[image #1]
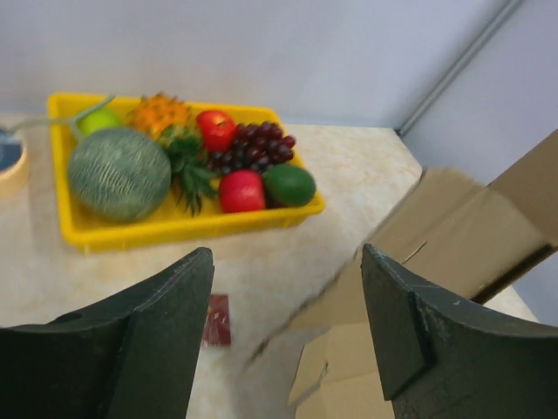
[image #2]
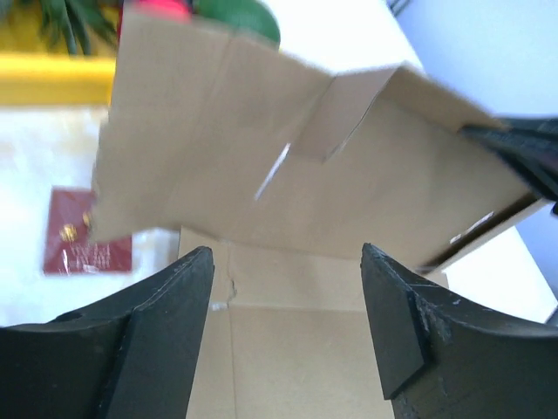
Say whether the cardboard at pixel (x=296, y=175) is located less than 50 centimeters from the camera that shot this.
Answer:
Yes.
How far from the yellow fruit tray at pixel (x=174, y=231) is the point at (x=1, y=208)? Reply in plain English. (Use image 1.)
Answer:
Looks like 21.0 centimeters.
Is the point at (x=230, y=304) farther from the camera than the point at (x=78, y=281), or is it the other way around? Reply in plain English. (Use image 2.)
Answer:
I'd go with the point at (x=230, y=304).
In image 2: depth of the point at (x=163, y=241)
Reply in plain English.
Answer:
It's about 29.4 centimeters away.
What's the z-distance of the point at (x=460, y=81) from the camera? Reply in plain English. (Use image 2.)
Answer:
Roughly 72.2 centimeters from the viewpoint.
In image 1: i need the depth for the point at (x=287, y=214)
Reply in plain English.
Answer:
I'd say 51.6 centimeters.
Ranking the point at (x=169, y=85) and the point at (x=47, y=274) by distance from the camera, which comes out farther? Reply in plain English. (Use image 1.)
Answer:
The point at (x=169, y=85).
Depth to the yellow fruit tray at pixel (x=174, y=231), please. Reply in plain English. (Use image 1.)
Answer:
Around 43.0 centimeters.
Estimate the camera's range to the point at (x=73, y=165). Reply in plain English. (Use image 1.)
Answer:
Estimated at 38.1 centimeters.
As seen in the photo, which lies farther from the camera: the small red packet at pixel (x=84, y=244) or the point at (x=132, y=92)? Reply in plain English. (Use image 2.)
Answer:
The small red packet at pixel (x=84, y=244), I'd say.
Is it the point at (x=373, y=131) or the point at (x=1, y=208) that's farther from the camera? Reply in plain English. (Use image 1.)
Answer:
My answer is the point at (x=373, y=131).
